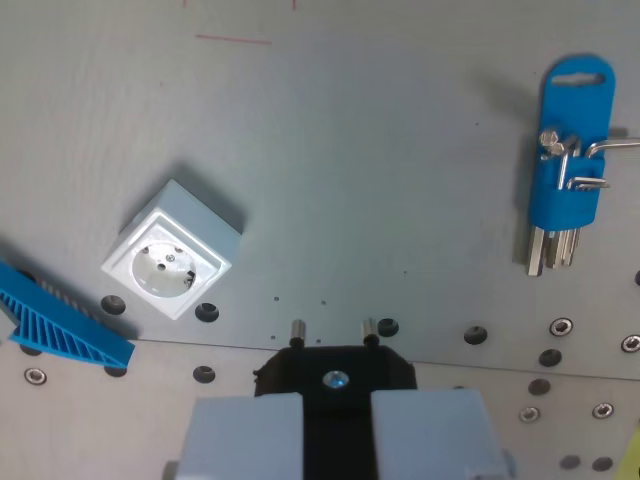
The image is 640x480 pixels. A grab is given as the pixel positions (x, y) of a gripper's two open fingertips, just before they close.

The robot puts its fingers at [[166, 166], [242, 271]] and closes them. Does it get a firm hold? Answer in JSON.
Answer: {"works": true}

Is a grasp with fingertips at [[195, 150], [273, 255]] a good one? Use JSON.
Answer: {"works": false, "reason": "misses"}

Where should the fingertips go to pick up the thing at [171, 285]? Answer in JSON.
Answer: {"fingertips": [[123, 209], [221, 282]]}

